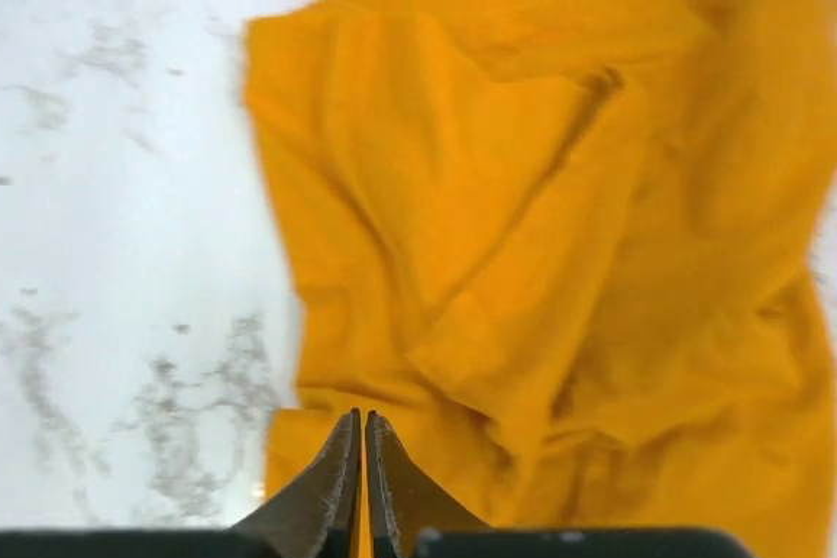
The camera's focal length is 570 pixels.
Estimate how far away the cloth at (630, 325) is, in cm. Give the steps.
Actual size ≈ 20.9 cm
Edge pixels: (306, 325), (823, 325)
Size in the image = 823 - 306 = 517 px
Depth = focal length * actual size / size in the image = 570 * 20.9 / 517 = 23.0 cm
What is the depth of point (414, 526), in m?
0.079
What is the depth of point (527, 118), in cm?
22.9
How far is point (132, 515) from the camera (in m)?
0.247
